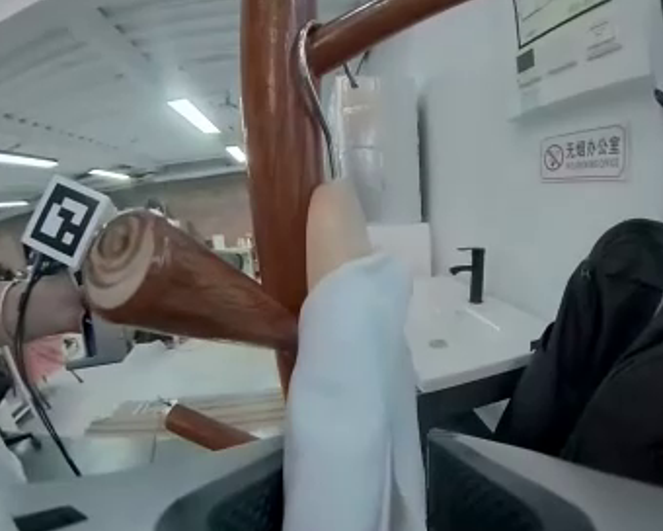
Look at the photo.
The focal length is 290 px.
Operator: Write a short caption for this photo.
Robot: A gripper reaches toward a white garment hanging on a wooden coat stand near a sink.
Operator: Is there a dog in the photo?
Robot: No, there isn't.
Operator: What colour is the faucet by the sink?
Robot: Black
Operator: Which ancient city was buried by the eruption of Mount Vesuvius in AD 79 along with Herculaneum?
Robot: Pompeii was buried along with Herculaneum in that eruption.
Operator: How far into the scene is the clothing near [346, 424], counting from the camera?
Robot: 7.5 centimetres
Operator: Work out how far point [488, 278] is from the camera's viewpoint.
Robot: 89.5 centimetres
